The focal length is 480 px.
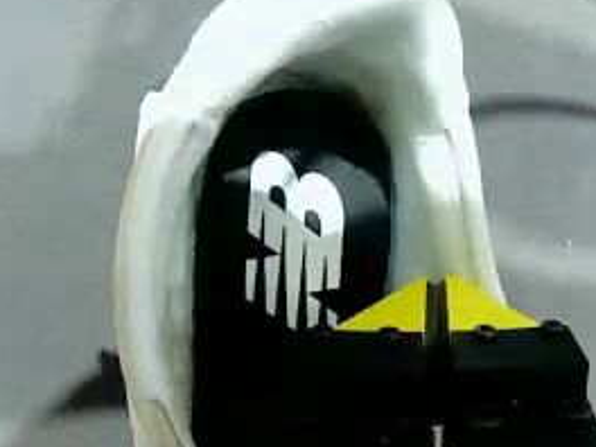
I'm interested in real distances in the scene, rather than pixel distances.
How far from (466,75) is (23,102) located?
0.627ft

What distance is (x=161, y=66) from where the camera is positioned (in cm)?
17.6

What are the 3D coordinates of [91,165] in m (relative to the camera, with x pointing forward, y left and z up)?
(0.173, 0.081, 0.017)

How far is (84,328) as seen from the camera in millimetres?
173

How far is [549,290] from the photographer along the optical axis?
201 mm

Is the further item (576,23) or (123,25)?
(576,23)

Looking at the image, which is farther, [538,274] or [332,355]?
[538,274]

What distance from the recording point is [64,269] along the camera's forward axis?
0.17 m

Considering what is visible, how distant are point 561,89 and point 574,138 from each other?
0.03 metres

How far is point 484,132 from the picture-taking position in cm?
19.5

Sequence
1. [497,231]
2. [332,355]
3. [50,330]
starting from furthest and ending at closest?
1. [497,231]
2. [50,330]
3. [332,355]

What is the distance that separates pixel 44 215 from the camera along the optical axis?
17.0cm

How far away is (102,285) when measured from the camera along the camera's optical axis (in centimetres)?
17.4

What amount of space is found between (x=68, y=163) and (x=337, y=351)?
137mm

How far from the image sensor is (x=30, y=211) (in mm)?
169

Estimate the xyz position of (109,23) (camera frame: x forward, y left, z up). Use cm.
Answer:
(17.3, 8.1, 7.3)

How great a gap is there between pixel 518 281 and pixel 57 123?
0.20 m
